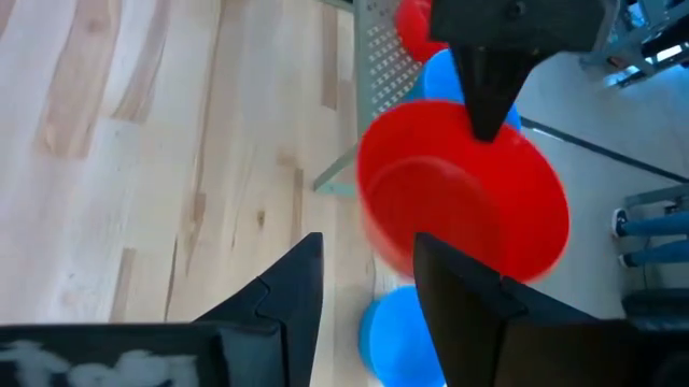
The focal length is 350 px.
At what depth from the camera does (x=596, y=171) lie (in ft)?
8.36

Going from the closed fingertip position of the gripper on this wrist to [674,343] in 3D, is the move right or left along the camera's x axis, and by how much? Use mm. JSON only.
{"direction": "right", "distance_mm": 23}

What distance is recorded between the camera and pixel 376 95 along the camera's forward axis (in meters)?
0.34

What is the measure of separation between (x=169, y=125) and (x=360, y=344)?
1.055 feet

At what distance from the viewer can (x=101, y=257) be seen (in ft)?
1.03

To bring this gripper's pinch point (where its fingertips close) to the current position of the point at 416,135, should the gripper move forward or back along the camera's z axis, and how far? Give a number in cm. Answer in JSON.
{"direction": "forward", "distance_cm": 11.5}

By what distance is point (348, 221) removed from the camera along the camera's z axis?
0.45m

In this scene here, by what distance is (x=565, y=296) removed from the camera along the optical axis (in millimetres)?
1976

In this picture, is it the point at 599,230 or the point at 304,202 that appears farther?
the point at 599,230

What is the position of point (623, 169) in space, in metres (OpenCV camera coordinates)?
(2.234, -0.177, 2.747)

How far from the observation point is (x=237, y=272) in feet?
1.20

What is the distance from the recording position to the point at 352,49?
0.53 m

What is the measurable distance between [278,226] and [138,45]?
0.831ft

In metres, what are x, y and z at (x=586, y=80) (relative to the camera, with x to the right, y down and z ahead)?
(2.036, -0.933, 2.893)

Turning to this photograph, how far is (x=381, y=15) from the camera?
0.38 metres

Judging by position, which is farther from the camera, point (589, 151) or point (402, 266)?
point (589, 151)

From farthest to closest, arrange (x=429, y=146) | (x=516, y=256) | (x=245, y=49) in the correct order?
(x=245, y=49), (x=429, y=146), (x=516, y=256)

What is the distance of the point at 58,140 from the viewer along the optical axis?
32.5 centimetres

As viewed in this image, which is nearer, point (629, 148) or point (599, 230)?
point (599, 230)

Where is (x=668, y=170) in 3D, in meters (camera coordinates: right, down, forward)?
(2.936, -0.191, 3.122)

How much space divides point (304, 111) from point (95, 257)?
0.28 m

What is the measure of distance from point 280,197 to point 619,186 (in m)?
3.11

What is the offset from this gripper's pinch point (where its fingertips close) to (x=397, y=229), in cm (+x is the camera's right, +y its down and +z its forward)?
(2.3, 0.4, 10.2)

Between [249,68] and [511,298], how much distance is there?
17.32 inches

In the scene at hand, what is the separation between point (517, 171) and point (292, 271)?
192mm

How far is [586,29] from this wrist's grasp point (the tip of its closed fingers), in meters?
0.10

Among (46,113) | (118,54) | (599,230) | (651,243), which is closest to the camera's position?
(46,113)
